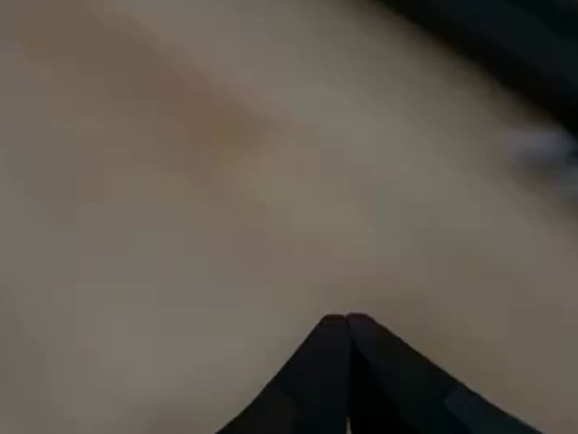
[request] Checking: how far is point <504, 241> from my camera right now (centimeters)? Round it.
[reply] Approximately 12 centimeters
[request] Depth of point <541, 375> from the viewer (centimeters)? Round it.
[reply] Approximately 11 centimeters
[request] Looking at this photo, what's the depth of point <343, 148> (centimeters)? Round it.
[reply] Approximately 13 centimeters
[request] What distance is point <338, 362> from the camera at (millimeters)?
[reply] Approximately 80 millimeters
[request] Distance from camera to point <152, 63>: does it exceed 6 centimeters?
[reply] Yes
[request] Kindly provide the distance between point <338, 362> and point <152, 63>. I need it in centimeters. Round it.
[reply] Approximately 10 centimeters
